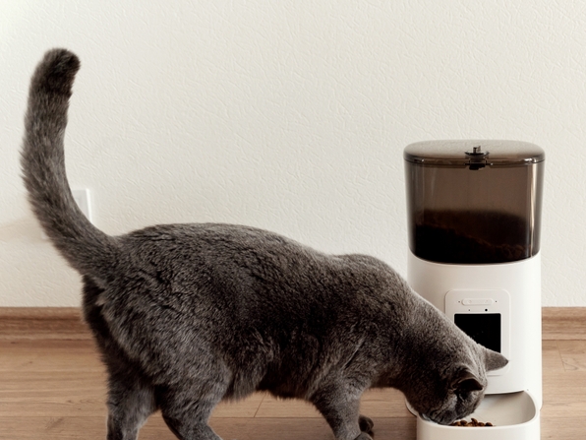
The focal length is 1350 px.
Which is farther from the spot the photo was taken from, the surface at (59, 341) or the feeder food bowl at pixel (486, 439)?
The surface at (59, 341).
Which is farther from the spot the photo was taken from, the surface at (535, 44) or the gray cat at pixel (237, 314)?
The surface at (535, 44).
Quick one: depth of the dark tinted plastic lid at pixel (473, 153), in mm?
About 1636 mm.
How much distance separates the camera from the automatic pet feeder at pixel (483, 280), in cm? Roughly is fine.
About 165 cm.
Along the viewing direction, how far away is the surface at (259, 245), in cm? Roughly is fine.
About 155 cm.
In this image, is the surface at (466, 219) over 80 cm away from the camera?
Yes.
